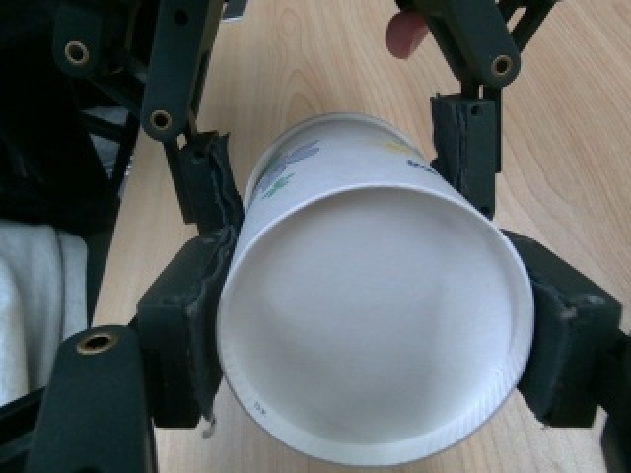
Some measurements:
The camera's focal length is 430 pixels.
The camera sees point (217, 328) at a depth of 7.2 cm.
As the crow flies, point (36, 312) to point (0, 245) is 5.9 cm.
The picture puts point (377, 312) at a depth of 7.3 cm.
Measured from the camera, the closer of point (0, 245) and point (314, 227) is point (314, 227).
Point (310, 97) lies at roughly 30.3 cm from the camera.
